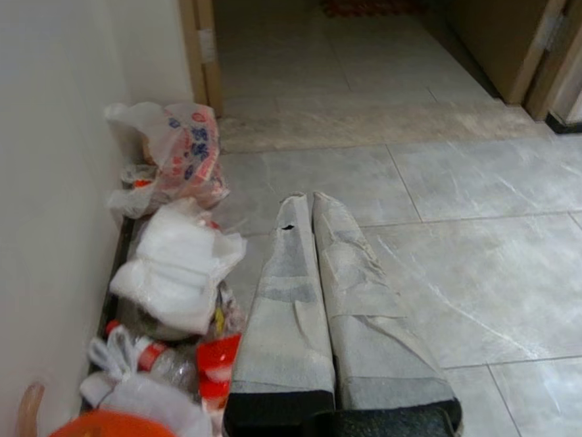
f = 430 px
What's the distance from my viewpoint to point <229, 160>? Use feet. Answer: about 4.5 feet
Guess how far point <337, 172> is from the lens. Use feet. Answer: about 4.3 feet
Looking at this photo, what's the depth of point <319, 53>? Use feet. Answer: about 6.5 feet
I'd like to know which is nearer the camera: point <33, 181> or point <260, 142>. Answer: point <33, 181>
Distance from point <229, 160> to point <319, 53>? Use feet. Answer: about 3.0 feet
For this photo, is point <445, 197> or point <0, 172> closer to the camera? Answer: point <0, 172>
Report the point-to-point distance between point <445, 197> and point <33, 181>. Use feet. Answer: about 3.4 feet
